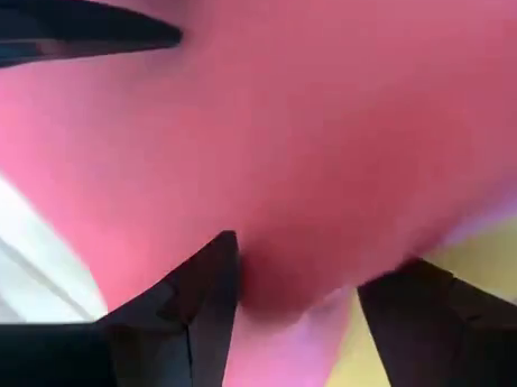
Input: Relative to my fingertips, how far to the side is the red sheet at x=365, y=111 in mm? Format: JSON Count right as positive.
Output: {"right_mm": 15}
Input: How far vertically does the red sheet at x=365, y=111 sit from the gripper's forward line, in the gripper's own frame in mm? Format: JSON Positive means down.
Output: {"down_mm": -40}
Input: i need the depth for the red sheet at x=365, y=111
In mm, please. Format: JSON
Output: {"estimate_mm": 98}
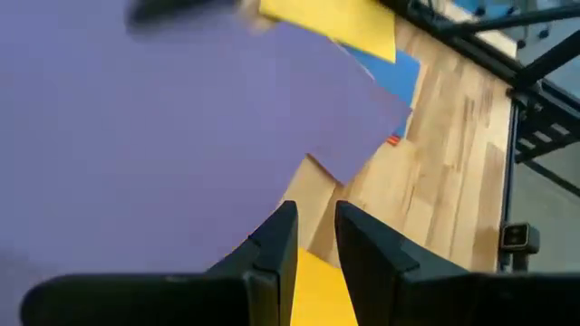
Input: Relative to my fingertips, how far to the side is the purple sheet at x=164, y=122 in mm? Format: JSON Use signs: + is right.
Output: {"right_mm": -204}
Input: i need the depth for the purple sheet at x=164, y=122
In mm, please. Format: JSON
Output: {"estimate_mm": 442}
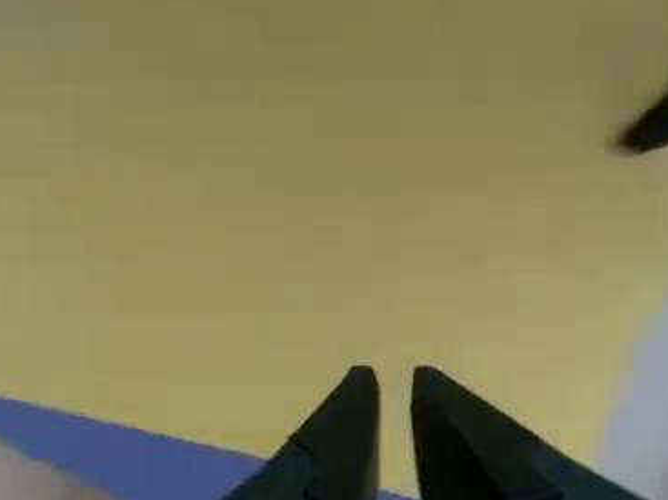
Input: Relative to my fingertips, how far to the side is the yellow sheet at x=235, y=179 in mm? Format: JSON Positive means right.
Output: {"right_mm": -54}
Input: i need the depth for the yellow sheet at x=235, y=179
In mm, please. Format: JSON
Output: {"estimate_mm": 230}
